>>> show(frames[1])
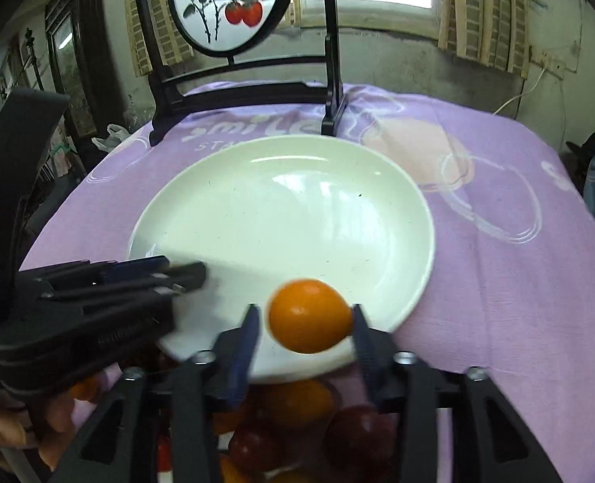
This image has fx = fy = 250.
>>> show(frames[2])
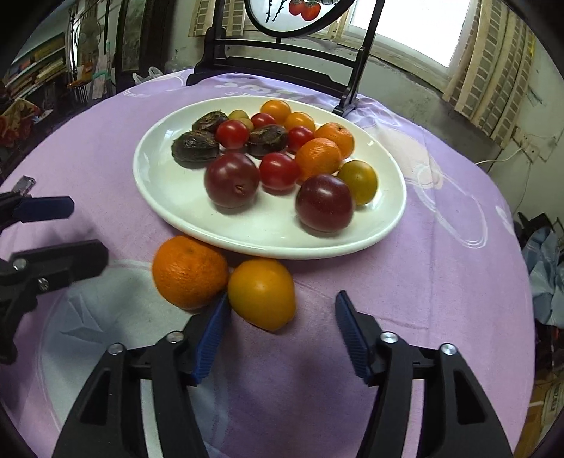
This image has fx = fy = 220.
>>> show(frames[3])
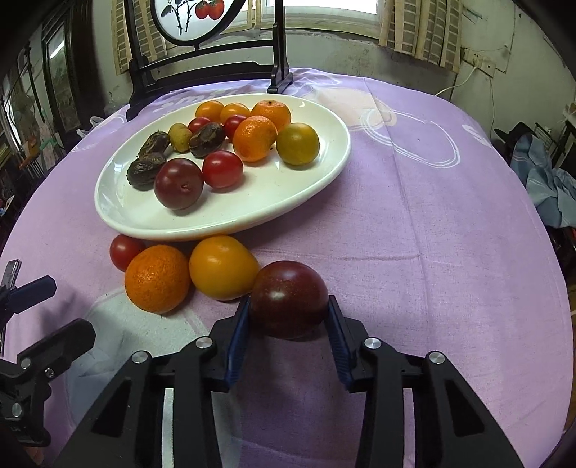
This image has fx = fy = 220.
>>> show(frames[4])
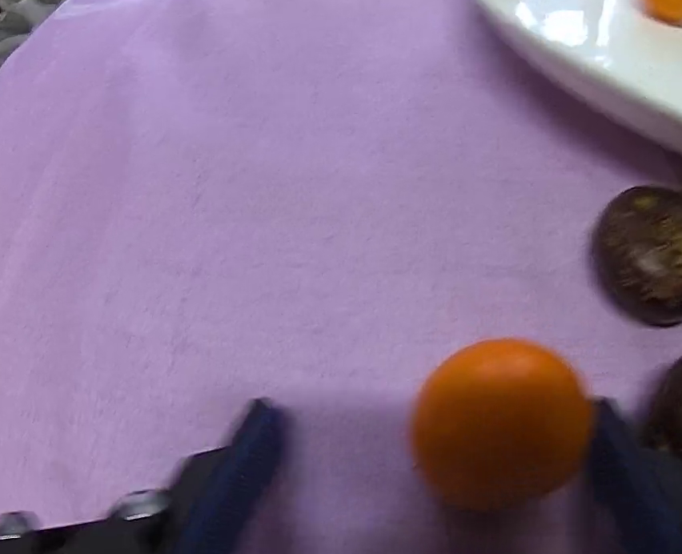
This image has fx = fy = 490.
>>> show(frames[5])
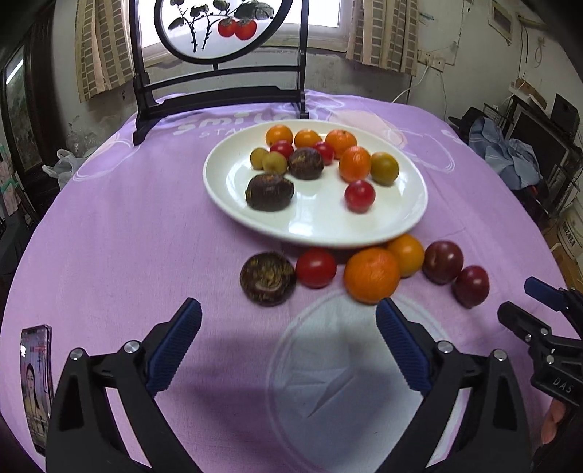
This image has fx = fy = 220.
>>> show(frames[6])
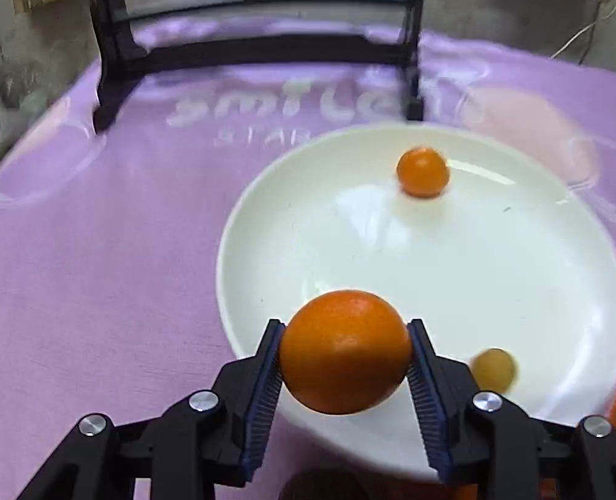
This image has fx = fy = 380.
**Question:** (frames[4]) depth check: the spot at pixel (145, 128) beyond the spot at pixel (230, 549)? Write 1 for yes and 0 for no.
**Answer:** 1

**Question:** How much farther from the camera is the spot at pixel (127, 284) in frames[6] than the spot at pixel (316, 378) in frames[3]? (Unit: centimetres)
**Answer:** 13.2 cm

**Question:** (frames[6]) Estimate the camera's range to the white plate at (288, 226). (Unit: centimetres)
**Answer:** 25.1 cm

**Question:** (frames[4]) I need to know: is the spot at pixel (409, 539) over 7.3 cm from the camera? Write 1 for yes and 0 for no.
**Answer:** 1

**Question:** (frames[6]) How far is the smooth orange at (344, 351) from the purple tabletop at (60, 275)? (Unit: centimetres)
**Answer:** 24.2 cm

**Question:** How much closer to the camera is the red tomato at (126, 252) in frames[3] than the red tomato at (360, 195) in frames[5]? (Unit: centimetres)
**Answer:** 8.2 cm

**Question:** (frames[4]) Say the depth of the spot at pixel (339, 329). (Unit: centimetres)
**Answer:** 13.5 cm

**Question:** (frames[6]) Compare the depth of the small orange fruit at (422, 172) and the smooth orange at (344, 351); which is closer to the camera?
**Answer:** the smooth orange

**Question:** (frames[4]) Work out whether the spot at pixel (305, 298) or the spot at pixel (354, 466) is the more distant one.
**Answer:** the spot at pixel (305, 298)

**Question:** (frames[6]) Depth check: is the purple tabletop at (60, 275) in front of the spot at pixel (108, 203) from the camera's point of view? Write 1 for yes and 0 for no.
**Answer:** 1

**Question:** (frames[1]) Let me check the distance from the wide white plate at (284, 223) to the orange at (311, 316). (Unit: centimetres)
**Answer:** 13.4 cm

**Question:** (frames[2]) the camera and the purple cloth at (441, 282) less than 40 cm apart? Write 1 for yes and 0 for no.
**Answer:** 1

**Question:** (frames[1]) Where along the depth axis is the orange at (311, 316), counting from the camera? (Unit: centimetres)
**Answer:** 9.8 cm

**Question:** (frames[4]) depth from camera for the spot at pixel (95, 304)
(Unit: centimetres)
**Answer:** 15.5 cm

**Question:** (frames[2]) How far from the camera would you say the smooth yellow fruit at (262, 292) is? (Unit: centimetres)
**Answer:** 10.5 cm

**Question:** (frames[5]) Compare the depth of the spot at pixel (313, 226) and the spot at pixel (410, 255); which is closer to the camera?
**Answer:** the spot at pixel (410, 255)

